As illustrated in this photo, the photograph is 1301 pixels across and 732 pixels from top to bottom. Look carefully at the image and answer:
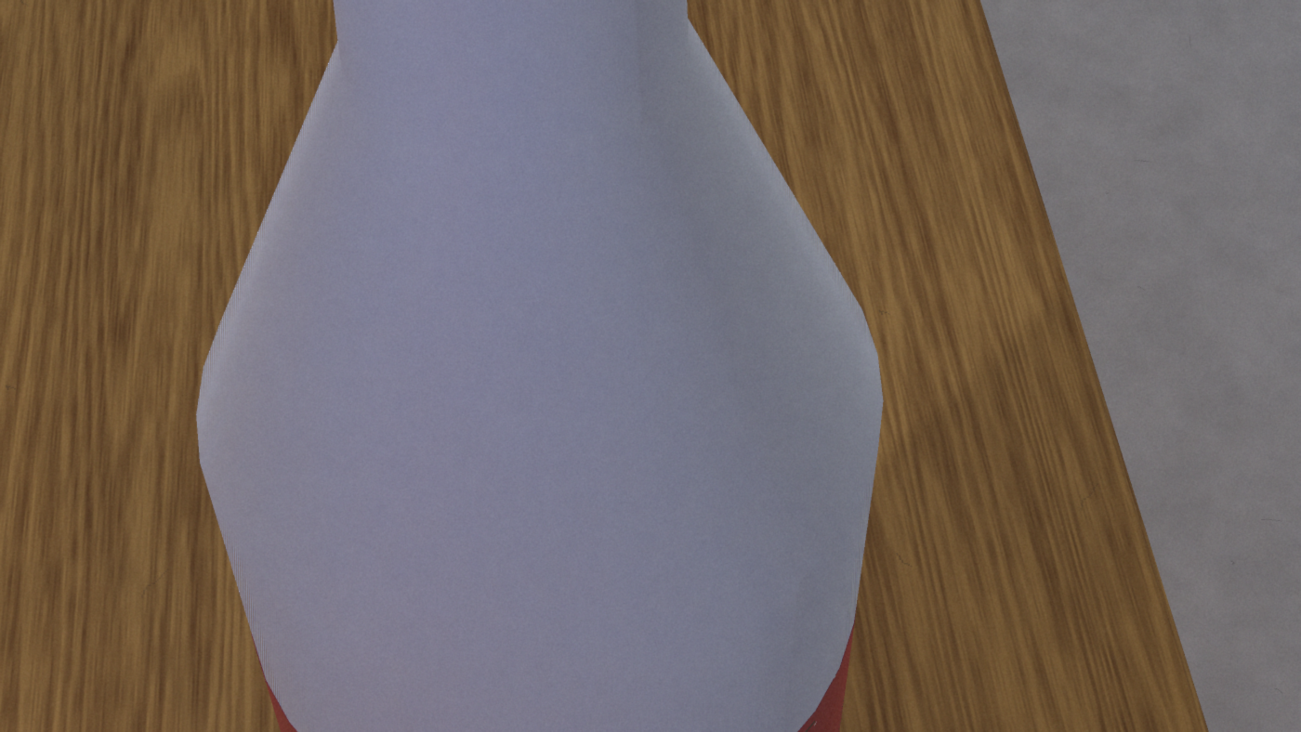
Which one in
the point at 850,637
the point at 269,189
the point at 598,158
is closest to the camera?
the point at 598,158

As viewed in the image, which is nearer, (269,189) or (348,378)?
(348,378)

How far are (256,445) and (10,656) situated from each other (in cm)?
23.8

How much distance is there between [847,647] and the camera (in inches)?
9.71

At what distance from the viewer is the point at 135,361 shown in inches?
18.41

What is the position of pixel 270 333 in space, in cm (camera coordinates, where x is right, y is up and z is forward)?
(-3.7, 0.3, 20.1)

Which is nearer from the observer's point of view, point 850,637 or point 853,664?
point 850,637

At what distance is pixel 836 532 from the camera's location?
21.3 cm

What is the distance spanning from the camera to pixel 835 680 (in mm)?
245

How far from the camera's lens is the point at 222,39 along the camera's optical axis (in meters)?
0.535

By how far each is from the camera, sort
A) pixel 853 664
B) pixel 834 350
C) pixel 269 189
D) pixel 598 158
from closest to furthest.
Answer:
pixel 598 158
pixel 834 350
pixel 853 664
pixel 269 189

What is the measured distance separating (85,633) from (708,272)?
0.270 meters

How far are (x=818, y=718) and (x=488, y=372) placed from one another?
80 millimetres

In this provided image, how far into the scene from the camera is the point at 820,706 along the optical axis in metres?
0.242

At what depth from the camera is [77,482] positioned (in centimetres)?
44.6

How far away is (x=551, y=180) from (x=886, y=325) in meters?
0.302

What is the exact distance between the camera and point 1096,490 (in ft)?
1.456

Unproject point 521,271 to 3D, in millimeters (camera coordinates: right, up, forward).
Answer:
(-11, 8, 181)

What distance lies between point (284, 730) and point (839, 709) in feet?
0.229

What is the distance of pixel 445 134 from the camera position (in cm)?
17.5

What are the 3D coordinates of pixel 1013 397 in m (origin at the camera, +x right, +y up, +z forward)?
(0.082, -0.007, 0.460)

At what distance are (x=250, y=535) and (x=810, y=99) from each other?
33.2 centimetres
